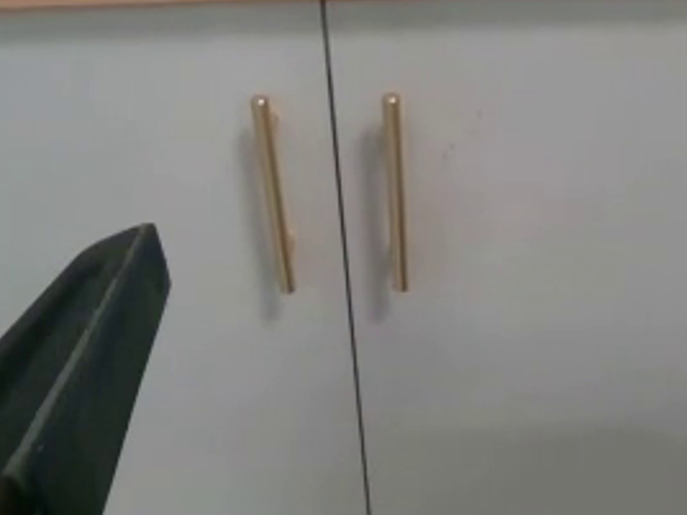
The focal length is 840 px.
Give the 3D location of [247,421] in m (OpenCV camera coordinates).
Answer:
(-0.080, 0.140, 0.726)

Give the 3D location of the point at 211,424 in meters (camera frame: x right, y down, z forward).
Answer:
(-0.111, 0.143, 0.730)

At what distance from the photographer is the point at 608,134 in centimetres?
54.7

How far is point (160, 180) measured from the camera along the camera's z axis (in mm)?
588

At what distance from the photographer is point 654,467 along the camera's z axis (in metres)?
0.74

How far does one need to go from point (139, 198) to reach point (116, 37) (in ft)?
0.38

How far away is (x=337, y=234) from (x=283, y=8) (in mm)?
165

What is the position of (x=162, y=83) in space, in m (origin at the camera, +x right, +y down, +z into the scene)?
(-0.112, -0.109, 0.545)

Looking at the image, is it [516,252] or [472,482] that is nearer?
[516,252]

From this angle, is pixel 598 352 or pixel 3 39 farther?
pixel 598 352

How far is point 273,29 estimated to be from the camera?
0.52 m

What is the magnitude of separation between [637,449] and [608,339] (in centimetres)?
13.8

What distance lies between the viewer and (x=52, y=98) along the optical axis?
55.7 cm

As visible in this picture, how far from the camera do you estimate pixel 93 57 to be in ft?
1.76

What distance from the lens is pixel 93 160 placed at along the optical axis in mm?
581

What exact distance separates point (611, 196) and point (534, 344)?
0.14m

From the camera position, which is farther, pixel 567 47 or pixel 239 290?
pixel 239 290

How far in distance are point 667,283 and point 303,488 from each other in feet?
1.24

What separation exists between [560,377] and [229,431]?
28.6 cm

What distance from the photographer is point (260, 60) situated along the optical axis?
53.0 centimetres

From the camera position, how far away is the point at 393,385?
2.270 feet
